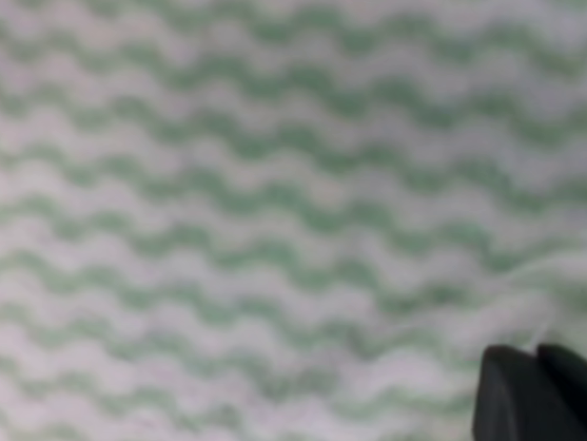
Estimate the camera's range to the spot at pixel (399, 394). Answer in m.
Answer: 0.16
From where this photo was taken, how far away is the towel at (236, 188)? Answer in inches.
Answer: 7
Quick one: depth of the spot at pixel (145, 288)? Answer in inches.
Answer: 7
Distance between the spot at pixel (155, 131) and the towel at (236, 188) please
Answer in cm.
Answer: 3
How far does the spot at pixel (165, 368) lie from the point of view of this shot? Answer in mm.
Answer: 169
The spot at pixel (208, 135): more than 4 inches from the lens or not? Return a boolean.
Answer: True
